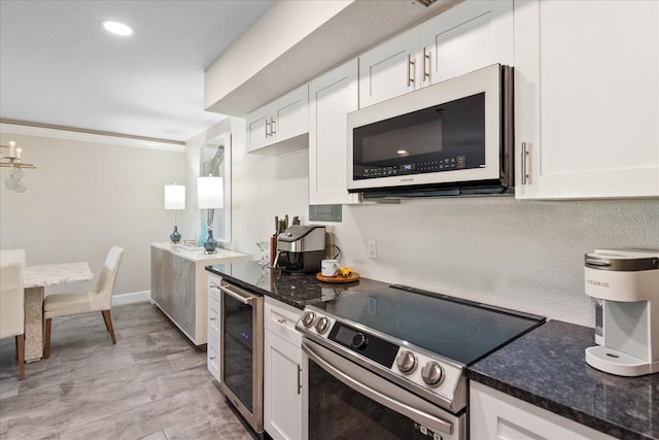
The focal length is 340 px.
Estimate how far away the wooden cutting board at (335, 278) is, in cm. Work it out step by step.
Endpoints: (316, 278), (360, 277)
Actual size ≈ 26.0 cm
Size in pixels = √((360 − 316)² + (278 − 277)²) = 44 px
Distance from the camera = focal length × actual size / size in pixels = 340 × 26.0 / 44 = 200.9 cm
